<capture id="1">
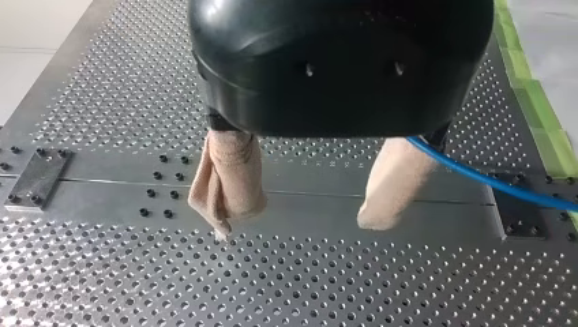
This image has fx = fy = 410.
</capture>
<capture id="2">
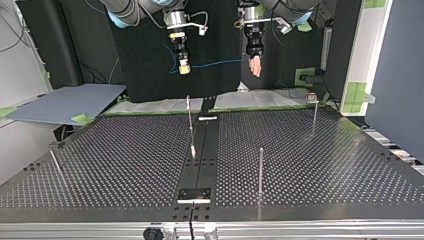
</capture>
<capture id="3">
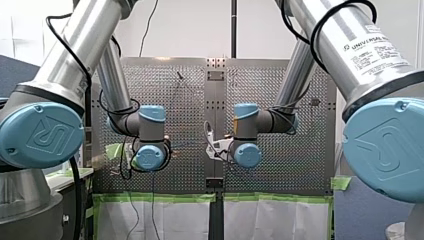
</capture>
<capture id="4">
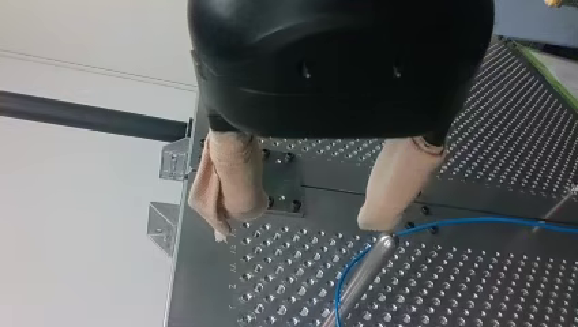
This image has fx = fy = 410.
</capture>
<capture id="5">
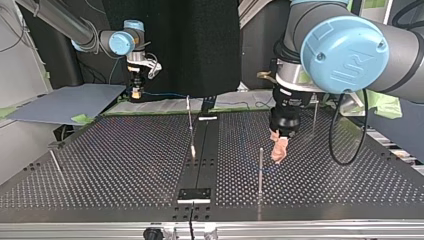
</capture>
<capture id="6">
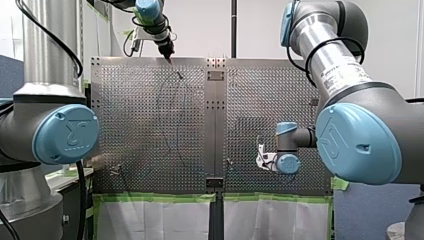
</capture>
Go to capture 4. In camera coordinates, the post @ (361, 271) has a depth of 25.0 centimetres.
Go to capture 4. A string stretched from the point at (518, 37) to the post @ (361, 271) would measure 118.1 centimetres.
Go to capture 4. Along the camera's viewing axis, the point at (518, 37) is 116.9 centimetres out.
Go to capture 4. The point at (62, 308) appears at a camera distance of 98.4 centimetres.
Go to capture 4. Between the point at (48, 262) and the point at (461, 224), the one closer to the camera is the point at (461, 224).
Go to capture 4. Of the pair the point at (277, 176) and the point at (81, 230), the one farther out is the point at (81, 230).
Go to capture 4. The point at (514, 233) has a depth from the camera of 52.9 centimetres.
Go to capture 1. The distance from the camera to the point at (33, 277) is 46.9 centimetres.
